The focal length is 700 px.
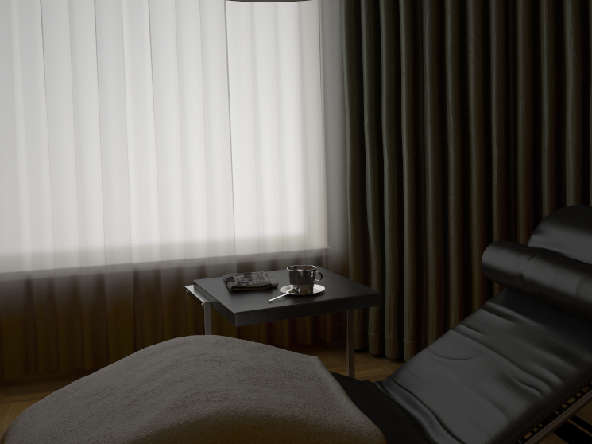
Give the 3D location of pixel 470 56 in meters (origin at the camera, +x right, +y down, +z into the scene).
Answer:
(0.72, -0.68, 2.84)

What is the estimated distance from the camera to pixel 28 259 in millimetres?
3052

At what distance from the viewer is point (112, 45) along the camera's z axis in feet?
9.79

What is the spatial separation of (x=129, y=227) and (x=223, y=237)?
41 centimetres

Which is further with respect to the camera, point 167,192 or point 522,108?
point 167,192

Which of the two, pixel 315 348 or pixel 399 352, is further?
pixel 315 348

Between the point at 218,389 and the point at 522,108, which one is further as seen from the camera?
the point at 522,108

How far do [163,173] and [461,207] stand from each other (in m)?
1.30

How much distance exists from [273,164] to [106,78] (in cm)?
82

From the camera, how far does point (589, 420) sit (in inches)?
98.3

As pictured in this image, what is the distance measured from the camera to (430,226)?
2990mm

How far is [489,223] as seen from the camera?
2.97 m

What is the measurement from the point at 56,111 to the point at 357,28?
4.44 feet

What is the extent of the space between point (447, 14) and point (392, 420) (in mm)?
1785

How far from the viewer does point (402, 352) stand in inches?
125

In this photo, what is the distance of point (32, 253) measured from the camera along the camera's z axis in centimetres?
303

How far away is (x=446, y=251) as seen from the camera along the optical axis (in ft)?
9.98

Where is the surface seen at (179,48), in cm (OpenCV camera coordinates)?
(-51, -76, 303)

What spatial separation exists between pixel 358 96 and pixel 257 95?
18.0 inches

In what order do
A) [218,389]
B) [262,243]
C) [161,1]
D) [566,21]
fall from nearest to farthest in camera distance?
[218,389] → [566,21] → [161,1] → [262,243]

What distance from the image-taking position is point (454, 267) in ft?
9.74

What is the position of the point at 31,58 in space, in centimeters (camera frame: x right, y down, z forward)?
(-110, -68, 291)

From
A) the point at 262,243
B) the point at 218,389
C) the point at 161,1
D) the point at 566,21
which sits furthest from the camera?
the point at 262,243
